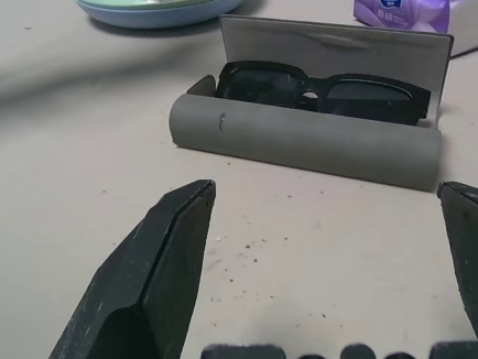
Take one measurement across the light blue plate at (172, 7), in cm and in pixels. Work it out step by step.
Physical span ≈ 14.9 cm
Endpoints: (90, 16), (243, 1)
Apparent span = √((243 - 90)² + (16 - 1)²) = 154 px
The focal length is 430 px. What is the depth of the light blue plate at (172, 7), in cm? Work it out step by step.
Depth = focal length · physical span / apparent span = 430 · 14.9 / 154 = 41.6 cm
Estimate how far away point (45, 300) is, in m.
0.171
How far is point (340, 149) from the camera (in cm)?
22.7
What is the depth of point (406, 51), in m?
0.268
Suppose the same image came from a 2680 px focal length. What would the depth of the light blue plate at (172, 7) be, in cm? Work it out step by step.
Depth = focal length · physical span / apparent span = 2680 · 14.9 / 154 = 259.3 cm
